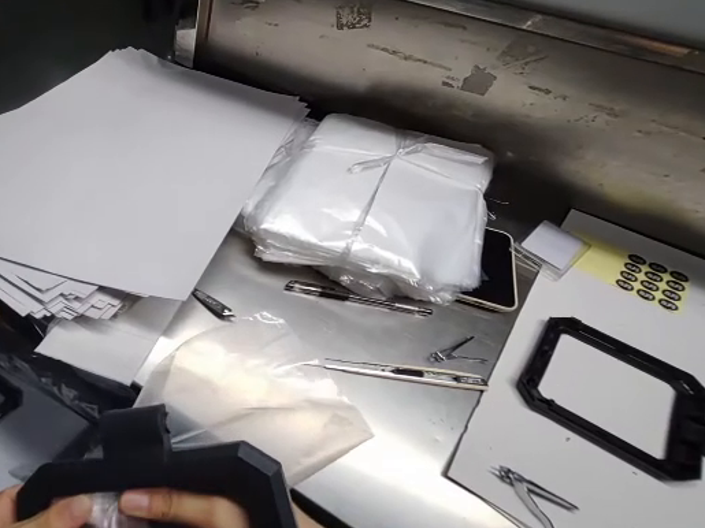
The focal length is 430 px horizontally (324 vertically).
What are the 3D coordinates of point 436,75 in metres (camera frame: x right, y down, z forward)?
(0.099, -0.315, 0.590)

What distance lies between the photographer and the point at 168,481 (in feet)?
0.697

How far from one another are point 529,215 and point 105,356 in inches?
22.67

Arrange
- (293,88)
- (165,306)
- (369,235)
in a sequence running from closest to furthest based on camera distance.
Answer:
(165,306), (369,235), (293,88)

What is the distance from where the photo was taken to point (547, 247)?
63.9 centimetres

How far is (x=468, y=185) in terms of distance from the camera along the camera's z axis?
1.799ft

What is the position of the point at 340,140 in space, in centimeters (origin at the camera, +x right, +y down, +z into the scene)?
(-1.5, -19.7, 53.5)

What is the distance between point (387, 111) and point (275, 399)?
538 millimetres

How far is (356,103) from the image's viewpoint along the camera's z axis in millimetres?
653

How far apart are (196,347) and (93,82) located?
54.0 cm

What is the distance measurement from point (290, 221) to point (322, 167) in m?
0.102

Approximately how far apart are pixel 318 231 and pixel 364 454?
0.253m

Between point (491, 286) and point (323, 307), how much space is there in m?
0.188

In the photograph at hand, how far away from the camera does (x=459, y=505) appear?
1.301 ft

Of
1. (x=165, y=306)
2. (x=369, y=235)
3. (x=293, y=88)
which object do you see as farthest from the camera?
(x=293, y=88)

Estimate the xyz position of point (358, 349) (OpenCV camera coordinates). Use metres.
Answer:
(0.000, 0.107, 0.451)

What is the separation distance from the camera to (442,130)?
66.4cm

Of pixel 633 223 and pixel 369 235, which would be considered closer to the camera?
pixel 369 235

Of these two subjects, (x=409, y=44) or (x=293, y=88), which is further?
(x=293, y=88)

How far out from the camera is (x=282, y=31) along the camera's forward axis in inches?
22.70

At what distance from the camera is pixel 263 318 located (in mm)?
433

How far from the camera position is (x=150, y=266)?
1.202 feet
